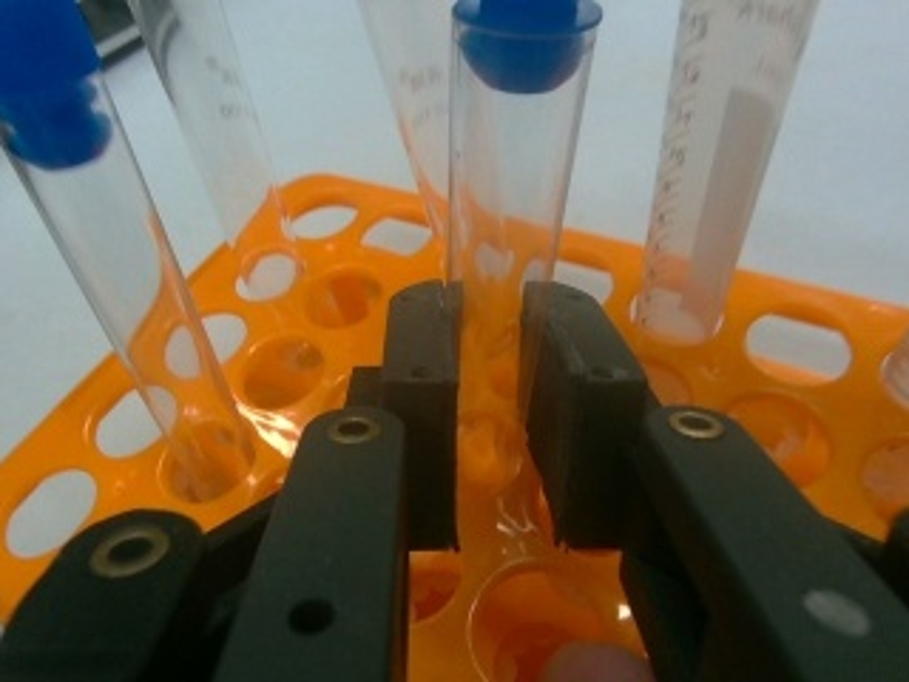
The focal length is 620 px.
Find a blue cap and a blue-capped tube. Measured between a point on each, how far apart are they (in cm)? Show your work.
Blue cap: pixel (521, 35), depth ≈ 5.6 cm
Blue-capped tube: pixel (15, 44), depth ≈ 6.8 cm
Gap across the image ≈ 5.5 cm
Depth gap = 6.8 - 5.6 = 1.2 cm
Distance = sqrt(gap across the image^2 + depth gap^2) = sqrt(5.5^2 + 1.2^2) = 5.6 cm
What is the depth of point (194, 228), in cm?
24.6
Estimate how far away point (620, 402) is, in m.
0.077
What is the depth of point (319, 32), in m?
0.342
